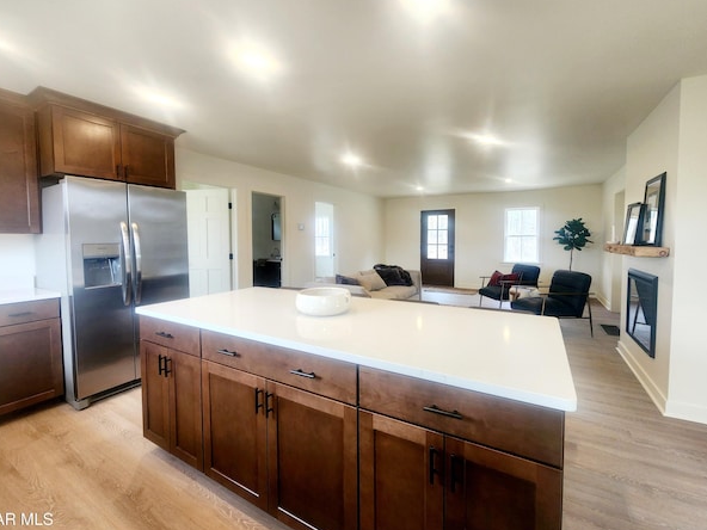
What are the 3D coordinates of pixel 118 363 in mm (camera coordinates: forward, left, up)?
(2746, 1976, -827)

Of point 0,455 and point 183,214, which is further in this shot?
point 183,214

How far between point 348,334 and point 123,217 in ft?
7.93

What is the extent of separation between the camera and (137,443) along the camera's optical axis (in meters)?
2.11

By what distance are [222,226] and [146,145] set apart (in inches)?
63.6

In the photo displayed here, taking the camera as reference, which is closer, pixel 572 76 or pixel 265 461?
pixel 265 461

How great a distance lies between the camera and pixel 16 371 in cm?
236

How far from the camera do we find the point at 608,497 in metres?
1.68

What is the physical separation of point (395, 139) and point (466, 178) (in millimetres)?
2789

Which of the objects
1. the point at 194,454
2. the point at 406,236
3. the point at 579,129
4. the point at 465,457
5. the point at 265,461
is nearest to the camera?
the point at 465,457

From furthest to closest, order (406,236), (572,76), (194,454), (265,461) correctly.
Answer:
(406,236) > (572,76) > (194,454) > (265,461)

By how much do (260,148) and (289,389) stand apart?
334 centimetres

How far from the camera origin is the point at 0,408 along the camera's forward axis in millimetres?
2291

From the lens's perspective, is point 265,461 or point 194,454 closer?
point 265,461

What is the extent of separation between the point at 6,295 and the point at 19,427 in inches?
38.0

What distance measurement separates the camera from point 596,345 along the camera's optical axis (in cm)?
389

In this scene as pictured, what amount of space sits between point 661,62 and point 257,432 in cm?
321

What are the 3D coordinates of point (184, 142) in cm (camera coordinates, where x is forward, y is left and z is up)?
(366, 192, 140)

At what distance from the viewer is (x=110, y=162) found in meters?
2.71

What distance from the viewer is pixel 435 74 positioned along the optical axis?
2.19 metres

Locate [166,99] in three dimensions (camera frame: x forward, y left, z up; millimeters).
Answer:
(2550, 1484, 1316)

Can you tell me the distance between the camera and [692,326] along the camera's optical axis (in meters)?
2.34

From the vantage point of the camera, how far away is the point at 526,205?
733cm
